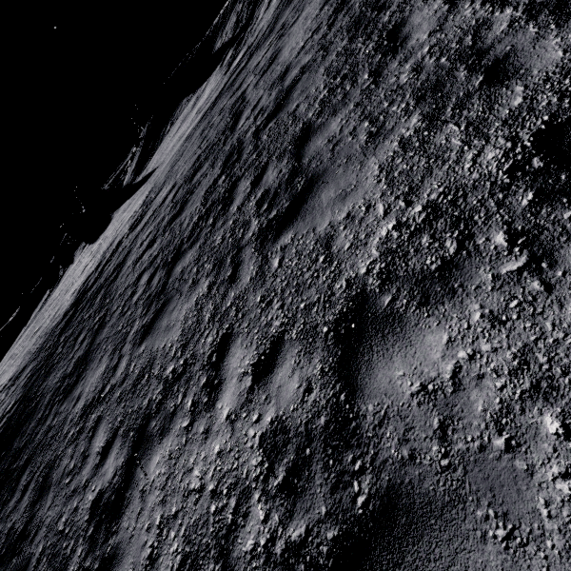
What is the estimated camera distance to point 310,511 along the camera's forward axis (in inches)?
92.9

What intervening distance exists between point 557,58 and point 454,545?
13.0 ft

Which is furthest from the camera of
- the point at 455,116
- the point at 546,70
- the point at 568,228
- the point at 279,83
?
the point at 279,83

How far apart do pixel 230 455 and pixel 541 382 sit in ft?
9.27

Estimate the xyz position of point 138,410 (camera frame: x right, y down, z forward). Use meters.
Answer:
(-2.56, 2.18, 5.30)

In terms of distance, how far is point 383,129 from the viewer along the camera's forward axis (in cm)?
408

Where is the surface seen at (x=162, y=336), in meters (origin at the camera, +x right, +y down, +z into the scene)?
(-2.41, 1.00, 5.97)

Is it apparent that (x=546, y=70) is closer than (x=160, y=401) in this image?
Yes

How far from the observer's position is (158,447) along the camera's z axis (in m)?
4.38

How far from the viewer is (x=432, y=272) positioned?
8.56ft

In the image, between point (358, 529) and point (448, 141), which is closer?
point (358, 529)

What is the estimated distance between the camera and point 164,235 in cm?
925

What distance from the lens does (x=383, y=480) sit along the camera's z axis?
2.11 metres

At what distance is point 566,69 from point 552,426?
2.98m

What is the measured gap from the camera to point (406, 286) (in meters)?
2.72

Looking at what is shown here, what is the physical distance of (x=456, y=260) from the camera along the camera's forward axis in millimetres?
2512

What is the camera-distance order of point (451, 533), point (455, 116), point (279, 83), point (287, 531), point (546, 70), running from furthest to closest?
point (279, 83)
point (455, 116)
point (546, 70)
point (287, 531)
point (451, 533)

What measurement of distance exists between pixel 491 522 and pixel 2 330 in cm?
7401

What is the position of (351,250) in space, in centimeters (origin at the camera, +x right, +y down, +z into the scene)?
(74, -39, 342)

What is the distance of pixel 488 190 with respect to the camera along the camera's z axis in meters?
2.61

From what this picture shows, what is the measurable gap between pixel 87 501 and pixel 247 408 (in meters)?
4.16

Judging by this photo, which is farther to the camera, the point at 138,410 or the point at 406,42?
the point at 138,410

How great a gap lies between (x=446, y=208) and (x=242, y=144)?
6.66 metres
